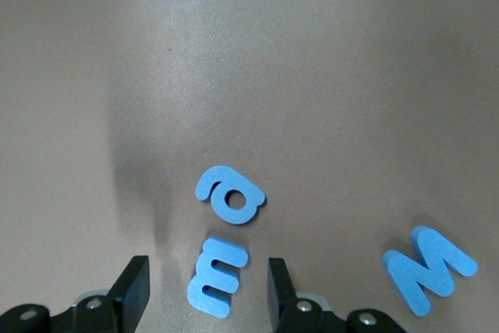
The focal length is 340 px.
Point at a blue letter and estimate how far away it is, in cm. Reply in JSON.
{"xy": [435, 251], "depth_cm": 16.4}
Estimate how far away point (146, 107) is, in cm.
18.3
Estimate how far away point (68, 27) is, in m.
0.188
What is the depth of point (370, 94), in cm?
17.5
